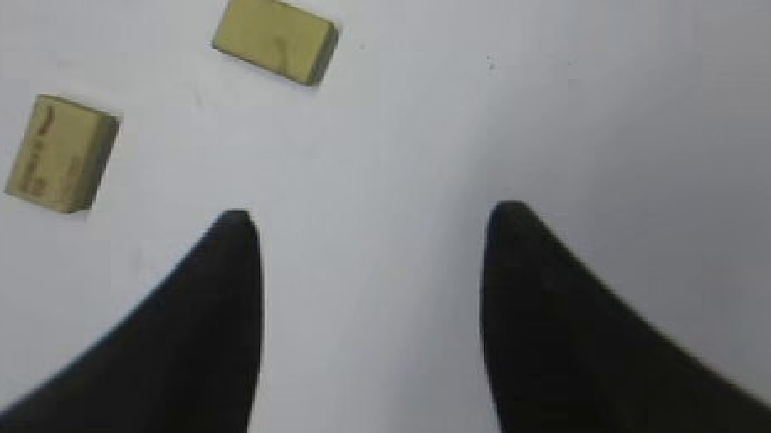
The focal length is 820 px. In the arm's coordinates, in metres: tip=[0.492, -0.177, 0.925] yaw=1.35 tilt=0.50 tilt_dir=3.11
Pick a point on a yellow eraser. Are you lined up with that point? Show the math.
Yellow eraser: pixel (68, 140)
Where the gripper would land: (410, 211)
Offset right in the image ≈ -0.103 m
Offset up in the image ≈ 0.022 m
Image right, in the arm's axes = (cos(yaw), sin(yaw)) = (cos(1.35), sin(1.35)) = (0.219, 0.976)
Image up, in the arm's axes = (-sin(yaw), cos(yaw)) = (-0.976, 0.219)
Move = offset right * image right + offset up * image up = -0.103 * (0.219, 0.976) + 0.022 * (-0.976, 0.219) = (-0.044, -0.096) m
New position = tip + move = (0.492, -0.177) + (-0.044, -0.096) = (0.448, -0.273) m
Length of the move = sqrt((-0.044)^2 + (-0.096)^2) = 0.106 m
Lined up (within 0.02 m)? 0.106 >= 0.02, so no
